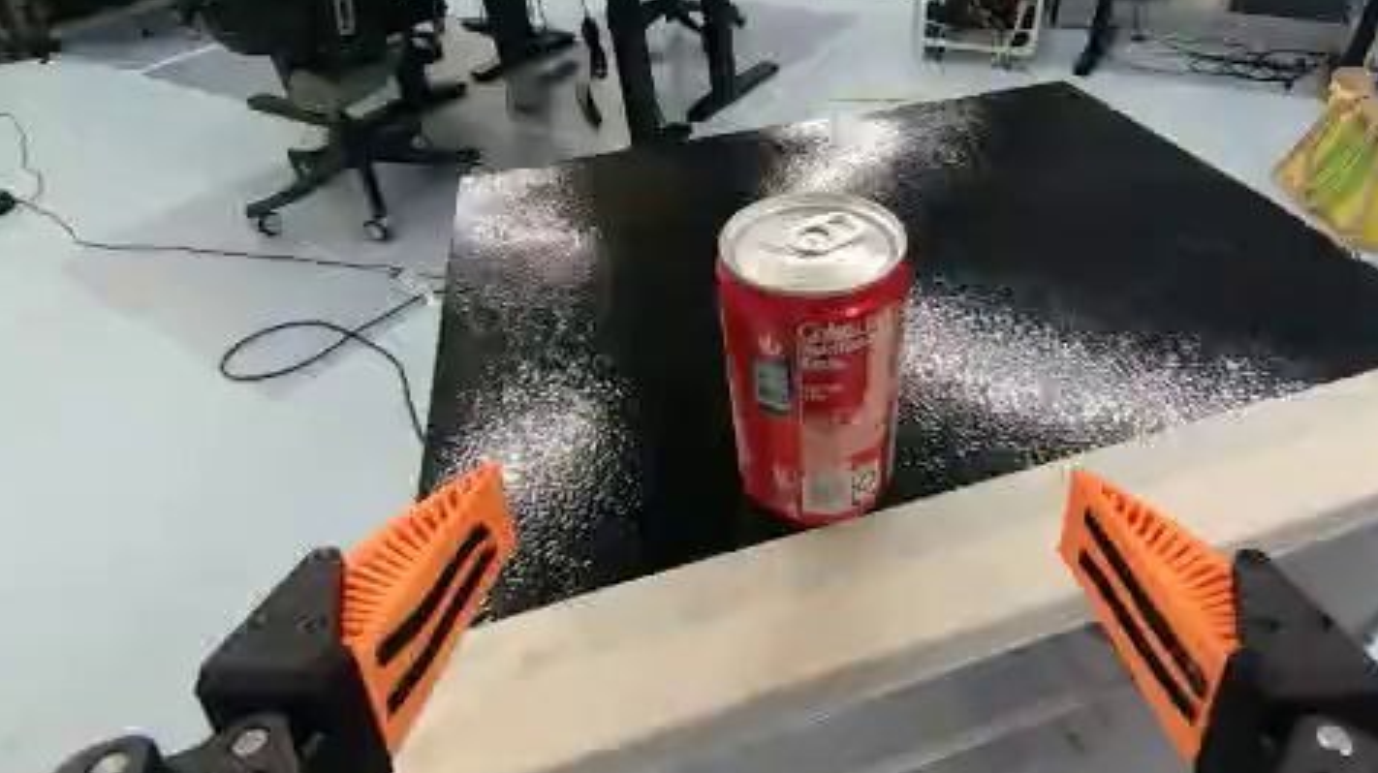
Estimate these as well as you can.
Question: Next: overall length of the red can at (812,370). (in centimeters) Just the number.
Answer: 11.3

Question: Teleop here, how wide is the red can at (812,370) so I can set the jaws, in centimeters? Just the number.
Answer: 5.3

Question: I'd like to know the distance between the red can at (812,370) and the fridge at (1109,265). (in centimeters) Just the number.
Answer: 23.7

Question: Say which is more distant from the camera: the red can at (812,370) or the fridge at (1109,265).
Answer: fridge

